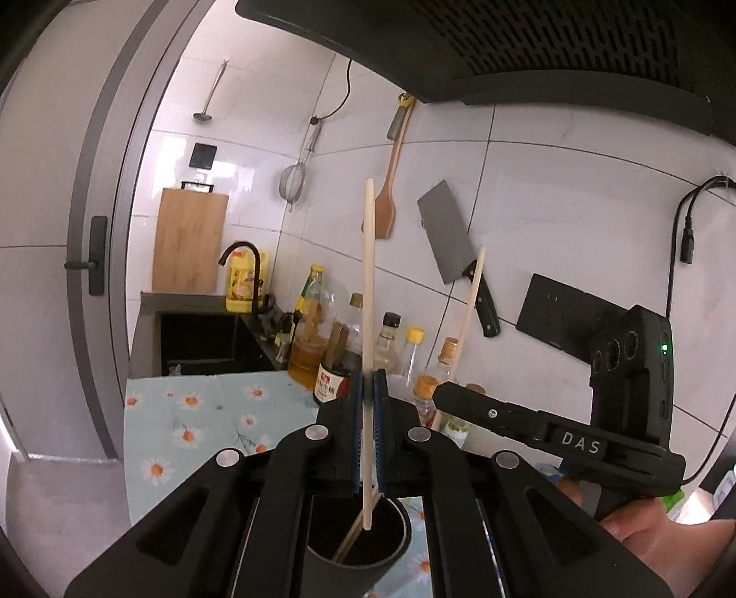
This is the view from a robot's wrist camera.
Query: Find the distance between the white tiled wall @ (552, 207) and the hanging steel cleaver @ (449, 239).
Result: Roughly 192 millimetres in a straight line.
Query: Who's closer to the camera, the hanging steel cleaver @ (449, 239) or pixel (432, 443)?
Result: Should be pixel (432, 443).
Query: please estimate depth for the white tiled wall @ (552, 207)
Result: 343 millimetres.
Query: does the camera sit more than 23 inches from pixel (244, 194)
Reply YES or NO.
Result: YES
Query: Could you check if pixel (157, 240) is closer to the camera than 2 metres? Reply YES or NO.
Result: YES
